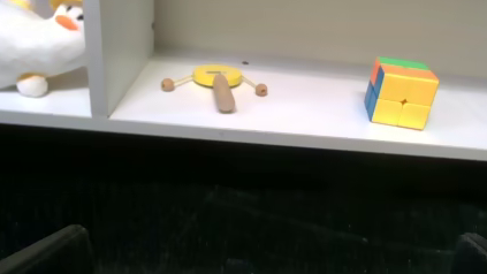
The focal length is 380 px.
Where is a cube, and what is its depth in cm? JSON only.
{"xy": [403, 82], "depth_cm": 32.1}
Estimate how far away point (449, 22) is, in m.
0.470
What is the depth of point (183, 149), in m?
0.425
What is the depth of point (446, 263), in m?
0.319
